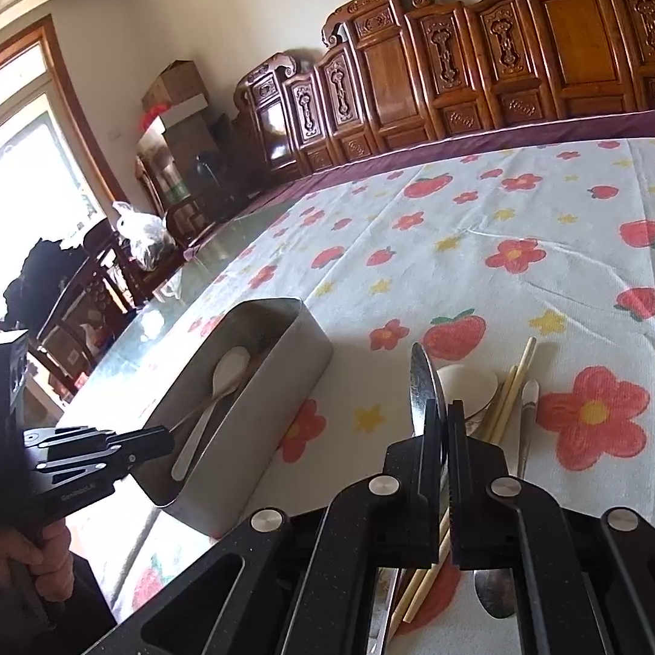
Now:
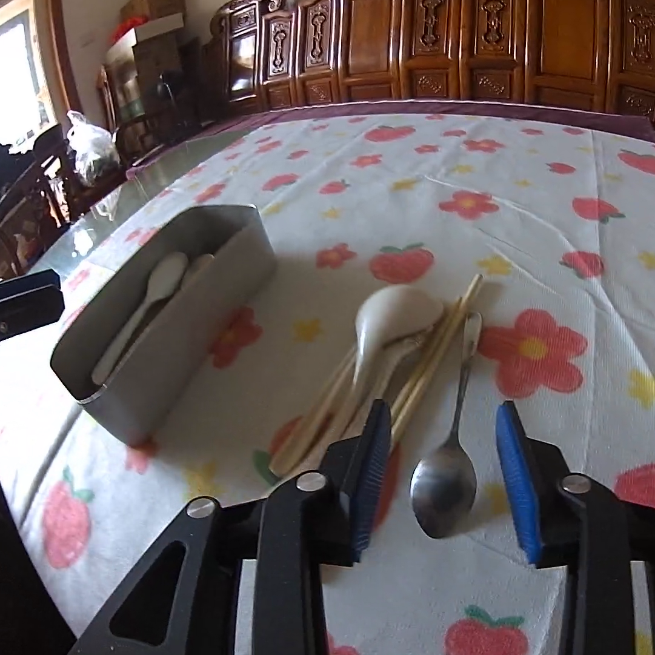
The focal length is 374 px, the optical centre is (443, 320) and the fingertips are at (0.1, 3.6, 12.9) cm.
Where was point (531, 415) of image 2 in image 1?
[594, 488]
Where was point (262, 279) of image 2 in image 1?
[320, 368]
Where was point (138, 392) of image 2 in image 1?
[214, 491]
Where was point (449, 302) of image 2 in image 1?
[505, 374]
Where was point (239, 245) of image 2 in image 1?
[293, 337]
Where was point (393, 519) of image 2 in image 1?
[458, 602]
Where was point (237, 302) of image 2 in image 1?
[299, 394]
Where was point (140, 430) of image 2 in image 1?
[220, 523]
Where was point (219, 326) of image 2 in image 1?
[285, 420]
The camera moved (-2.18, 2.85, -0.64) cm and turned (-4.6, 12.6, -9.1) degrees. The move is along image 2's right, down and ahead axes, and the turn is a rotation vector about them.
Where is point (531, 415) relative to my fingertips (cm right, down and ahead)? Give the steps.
In image 1: (594, 488)
Lens distortion: too large to triangulate
Estimated depth ≈ 19.0 cm
Right of the camera ≈ 4.7 cm
Down from the camera ≈ 5.0 cm
Offset = (right, down, depth) - fingertips = (4.7, 5.0, 19.0) - (0.1, 3.6, 12.9) = (4.6, 1.4, 6.1) cm
Between the fingers? no
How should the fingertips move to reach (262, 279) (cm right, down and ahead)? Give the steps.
In image 1: (320, 368)
Lens distortion: too large to triangulate
Estimated depth ≈ 27.6 cm
Right of the camera ≈ -14.7 cm
Down from the camera ≈ -3.3 cm
Offset = (right, down, depth) - fingertips = (-14.7, -3.3, 27.6) - (0.1, 3.6, 12.9) = (-14.8, -6.9, 14.7) cm
Between the fingers? no
